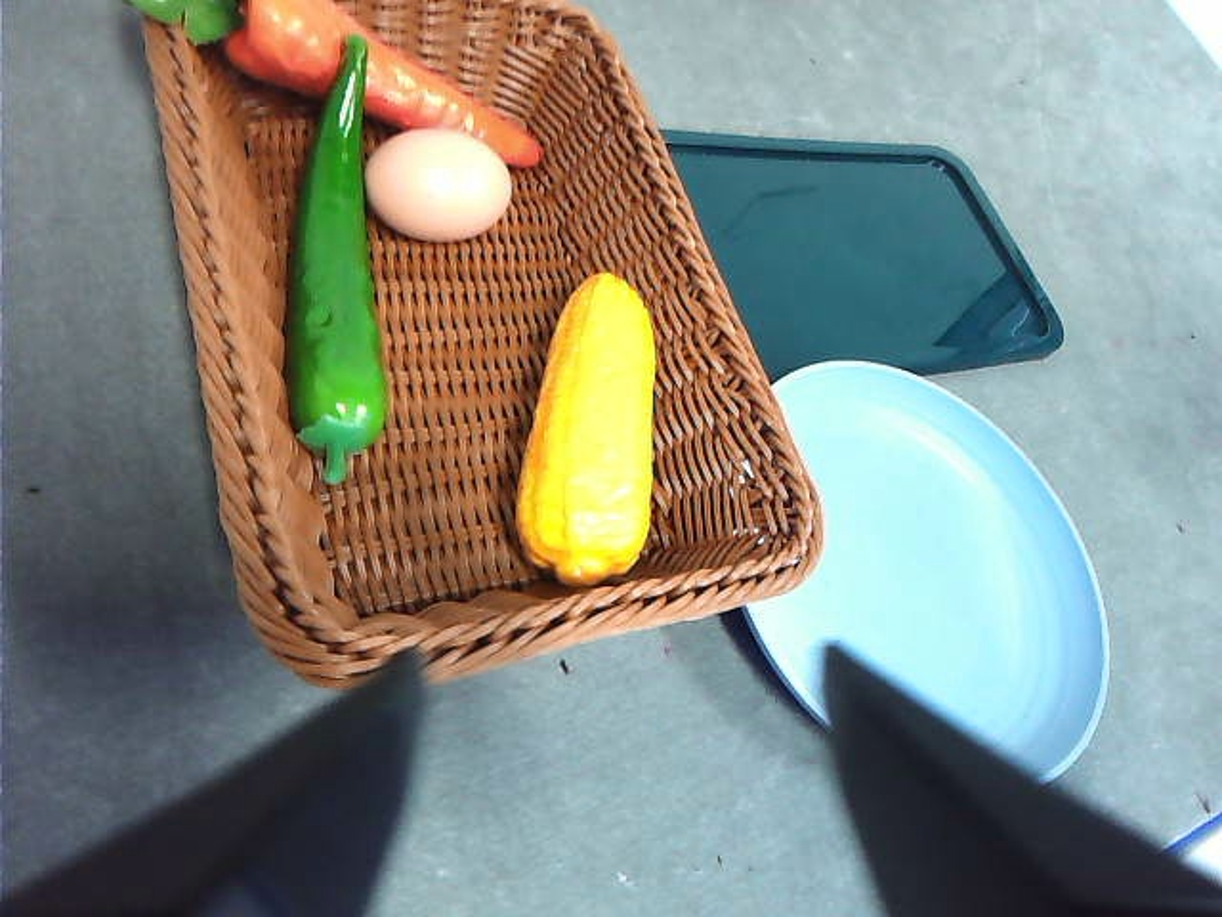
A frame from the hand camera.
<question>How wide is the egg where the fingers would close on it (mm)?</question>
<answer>58</answer>
